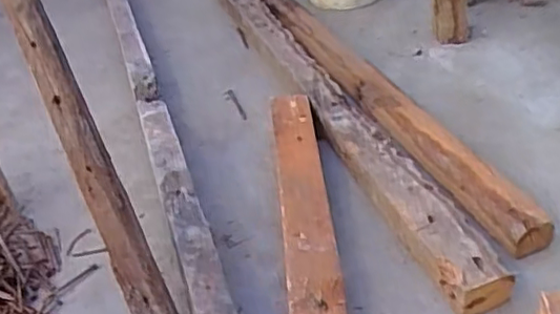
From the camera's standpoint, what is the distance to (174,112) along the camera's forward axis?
3.777ft

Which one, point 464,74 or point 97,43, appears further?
point 97,43

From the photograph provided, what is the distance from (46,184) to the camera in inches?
40.71

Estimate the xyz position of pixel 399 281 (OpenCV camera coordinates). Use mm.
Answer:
(136, 142, 734)

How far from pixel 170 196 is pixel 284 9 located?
2.243 feet

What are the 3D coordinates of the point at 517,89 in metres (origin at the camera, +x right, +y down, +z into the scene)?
(0.388, -0.110, 1.055)

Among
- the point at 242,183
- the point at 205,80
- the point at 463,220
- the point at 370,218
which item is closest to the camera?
the point at 463,220

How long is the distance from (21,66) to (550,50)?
3.468 feet

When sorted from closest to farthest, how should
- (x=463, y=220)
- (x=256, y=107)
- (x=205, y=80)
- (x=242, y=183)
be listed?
(x=463, y=220)
(x=242, y=183)
(x=256, y=107)
(x=205, y=80)

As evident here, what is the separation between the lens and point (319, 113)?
0.991 m

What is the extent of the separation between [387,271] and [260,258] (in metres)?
0.155

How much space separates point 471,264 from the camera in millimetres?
680

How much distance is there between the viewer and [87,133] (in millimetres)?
744

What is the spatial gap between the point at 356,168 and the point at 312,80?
25.3 centimetres

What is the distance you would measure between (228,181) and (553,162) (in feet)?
1.510

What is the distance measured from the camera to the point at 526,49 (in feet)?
3.931

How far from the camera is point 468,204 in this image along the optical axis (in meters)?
0.795

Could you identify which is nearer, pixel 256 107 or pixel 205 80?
pixel 256 107

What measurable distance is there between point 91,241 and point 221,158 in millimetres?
240

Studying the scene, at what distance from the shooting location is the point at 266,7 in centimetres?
141.8

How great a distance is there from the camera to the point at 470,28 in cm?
122.4

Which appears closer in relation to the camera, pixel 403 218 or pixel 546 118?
pixel 403 218

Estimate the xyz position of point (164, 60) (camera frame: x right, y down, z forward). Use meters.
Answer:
(-0.227, -0.190, 1.287)
